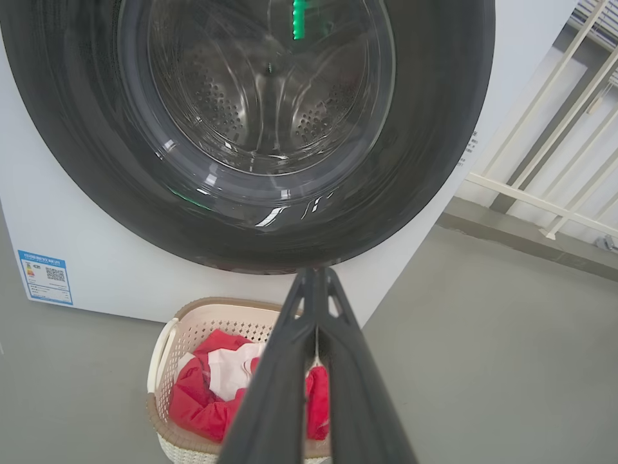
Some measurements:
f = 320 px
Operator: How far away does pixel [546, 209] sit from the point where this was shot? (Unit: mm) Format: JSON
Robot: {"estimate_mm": 1474}
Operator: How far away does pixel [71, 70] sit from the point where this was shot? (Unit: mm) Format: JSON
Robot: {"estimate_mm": 295}
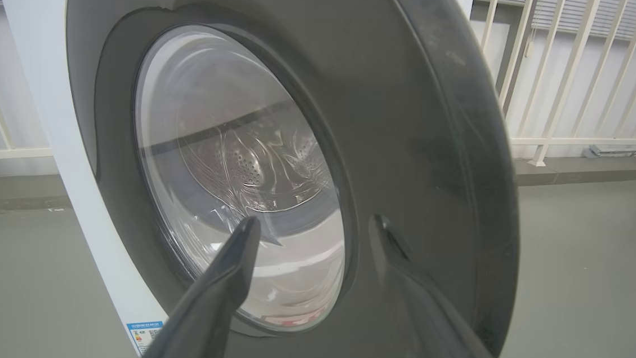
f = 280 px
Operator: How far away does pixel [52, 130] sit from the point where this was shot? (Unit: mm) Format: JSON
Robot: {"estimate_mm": 330}
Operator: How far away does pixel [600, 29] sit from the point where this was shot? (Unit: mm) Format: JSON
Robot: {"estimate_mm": 1331}
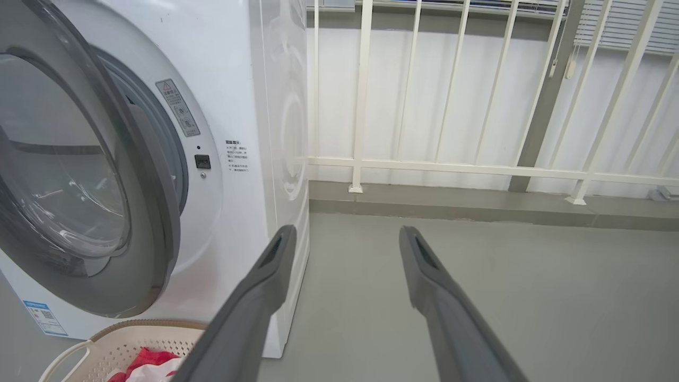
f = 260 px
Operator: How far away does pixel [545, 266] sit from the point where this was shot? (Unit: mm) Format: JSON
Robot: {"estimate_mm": 865}
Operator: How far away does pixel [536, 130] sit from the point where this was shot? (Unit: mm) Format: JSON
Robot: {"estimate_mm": 1207}
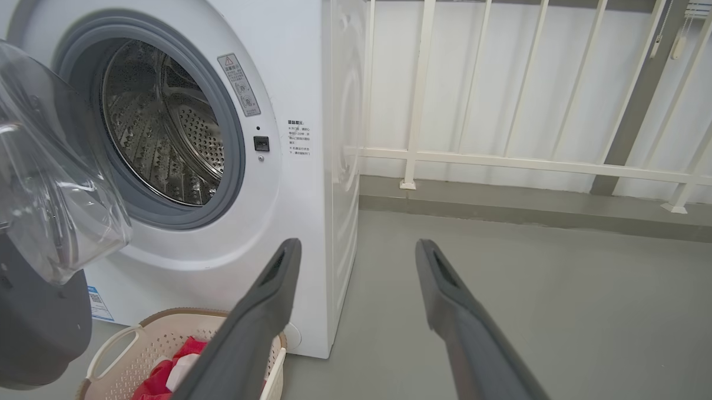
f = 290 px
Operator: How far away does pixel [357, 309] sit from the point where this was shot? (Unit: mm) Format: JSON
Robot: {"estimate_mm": 715}
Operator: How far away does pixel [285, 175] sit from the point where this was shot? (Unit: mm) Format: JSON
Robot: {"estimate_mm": 399}
